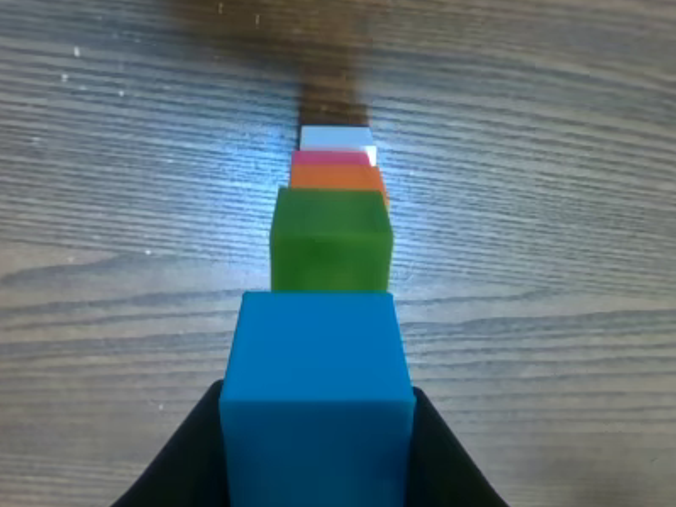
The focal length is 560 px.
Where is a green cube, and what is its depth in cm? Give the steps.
Location: (331, 236)
Edge pixels: (271, 239), (392, 239)
Size in the image = 392 − 271 = 121 px
Real size ≈ 2.6 cm
Distance from the camera = focal length × real size / size in the image = 560 × 2.6 / 121 = 12.0 cm
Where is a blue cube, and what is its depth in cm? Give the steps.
Location: (315, 394)
Edge pixels: (221, 408), (414, 408)
Size in the image = 414 − 221 = 193 px
Real size ≈ 2.6 cm
Distance from the camera = focal length × real size / size in the image = 560 × 2.6 / 193 = 7.5 cm
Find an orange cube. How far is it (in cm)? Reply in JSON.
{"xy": [370, 180], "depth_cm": 14.9}
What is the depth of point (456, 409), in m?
0.27
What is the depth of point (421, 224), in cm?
22.5
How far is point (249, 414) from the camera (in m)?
0.07
